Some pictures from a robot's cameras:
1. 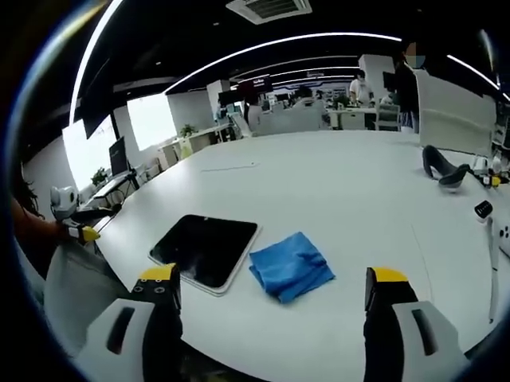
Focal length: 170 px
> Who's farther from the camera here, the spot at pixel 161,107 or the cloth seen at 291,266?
spot at pixel 161,107
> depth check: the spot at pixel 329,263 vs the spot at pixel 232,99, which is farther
spot at pixel 232,99
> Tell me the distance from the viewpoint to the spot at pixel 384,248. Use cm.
21.3
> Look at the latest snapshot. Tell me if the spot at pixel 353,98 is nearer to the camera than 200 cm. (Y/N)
N
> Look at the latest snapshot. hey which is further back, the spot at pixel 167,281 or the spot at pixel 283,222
spot at pixel 283,222
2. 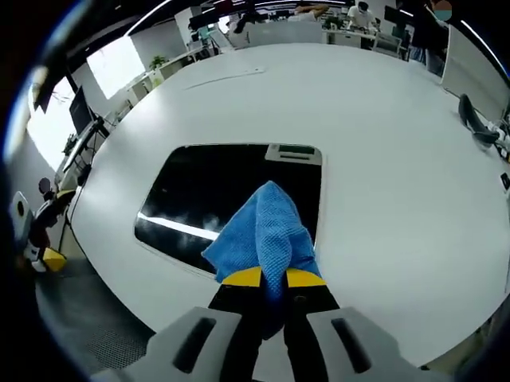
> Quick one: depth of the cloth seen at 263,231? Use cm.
11.2
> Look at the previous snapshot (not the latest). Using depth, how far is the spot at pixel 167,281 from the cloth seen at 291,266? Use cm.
17.1
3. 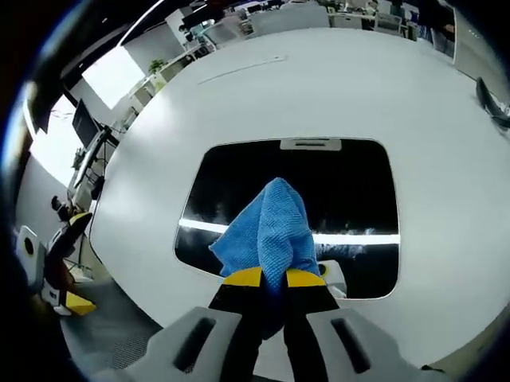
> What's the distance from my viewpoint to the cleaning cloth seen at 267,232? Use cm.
11.0
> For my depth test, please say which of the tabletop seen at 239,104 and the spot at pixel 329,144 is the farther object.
tabletop seen at 239,104
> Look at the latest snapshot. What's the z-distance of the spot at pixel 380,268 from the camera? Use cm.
10.3
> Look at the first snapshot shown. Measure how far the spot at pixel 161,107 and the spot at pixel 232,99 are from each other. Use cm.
279.1
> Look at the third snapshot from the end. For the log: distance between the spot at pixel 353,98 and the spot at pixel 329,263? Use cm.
424.0
